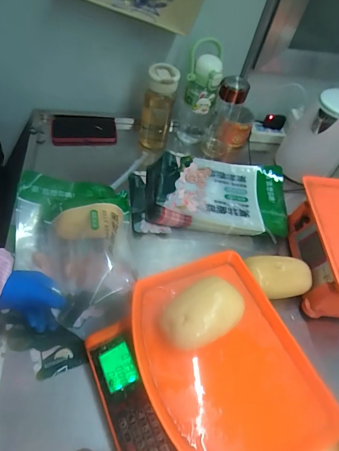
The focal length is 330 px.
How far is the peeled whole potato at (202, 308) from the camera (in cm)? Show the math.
Edges: (166, 339), (236, 288)
Actual span ≈ 12.1 cm
Apparent span = √((236 − 166)² + (339 − 288)²) = 87 px
Depth = focal length × actual span ÷ apparent span = 330 × 12.1 ÷ 87 = 45.9 cm
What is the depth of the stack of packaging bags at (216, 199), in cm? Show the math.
Edges: (145, 190), (286, 207)
Actual span ≈ 33.7 cm
Apparent span = √((286 − 145)² + (207 − 190)²) = 142 px
Depth = focal length × actual span ÷ apparent span = 330 × 33.7 ÷ 142 = 78.3 cm
